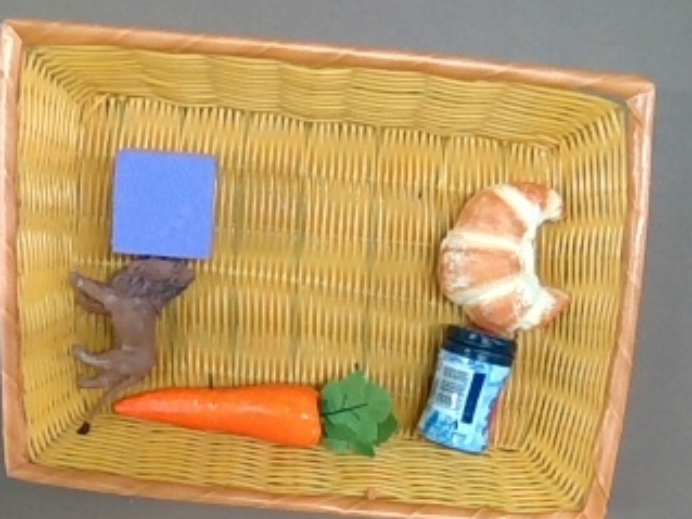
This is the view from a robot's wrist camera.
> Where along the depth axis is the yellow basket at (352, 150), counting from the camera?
About 56.2 cm.
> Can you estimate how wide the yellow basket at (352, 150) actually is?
Just about 39.3 cm.
